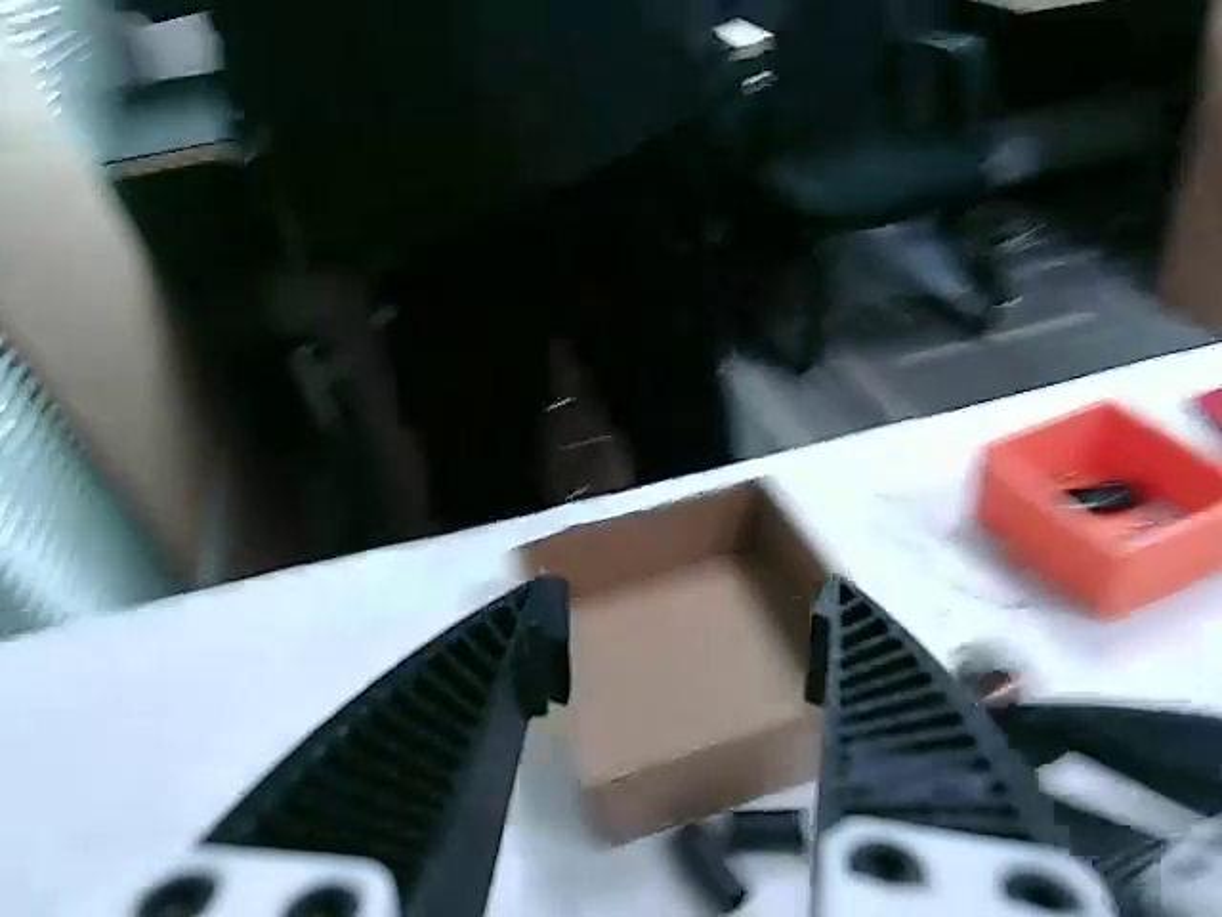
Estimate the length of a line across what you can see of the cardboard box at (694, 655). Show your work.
Physical size ≈ 16.0 cm
Endpoints: (658, 508), (732, 805)
Apparent size = √((732 − 658)² + (805 − 508)²) = 306 px
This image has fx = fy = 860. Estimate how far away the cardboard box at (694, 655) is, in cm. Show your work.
Depth = focal length × physical size ÷ apparent size = 860 × 16.0 ÷ 306 = 45.0 cm
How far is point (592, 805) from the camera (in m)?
0.353
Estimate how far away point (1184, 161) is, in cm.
180.2
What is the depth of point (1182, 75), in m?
2.047
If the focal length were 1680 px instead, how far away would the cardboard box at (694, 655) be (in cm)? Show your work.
Depth = focal length × physical size ÷ apparent size = 1680 × 16.0 ÷ 306 = 87.8 cm
